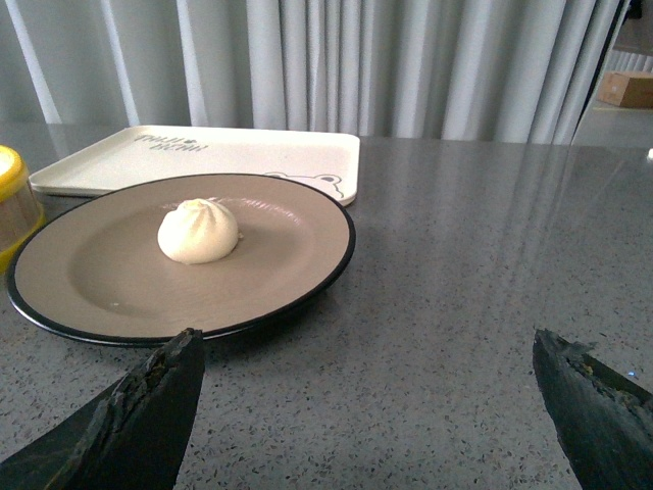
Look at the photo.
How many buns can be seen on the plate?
There is one bun on the plate.
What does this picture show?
A pale bun sits on a dark-rimmed plate on a speckled grey table, with a tray behind it, a jar-like container at the left edge, and curtains in the background.
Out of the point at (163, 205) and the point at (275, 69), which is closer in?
The point at (163, 205)
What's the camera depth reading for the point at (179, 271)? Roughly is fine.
30 cm
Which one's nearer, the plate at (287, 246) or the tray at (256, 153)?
The plate
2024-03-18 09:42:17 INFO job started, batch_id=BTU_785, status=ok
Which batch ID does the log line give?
The batch ID is BTU_785.
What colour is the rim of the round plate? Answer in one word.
Black
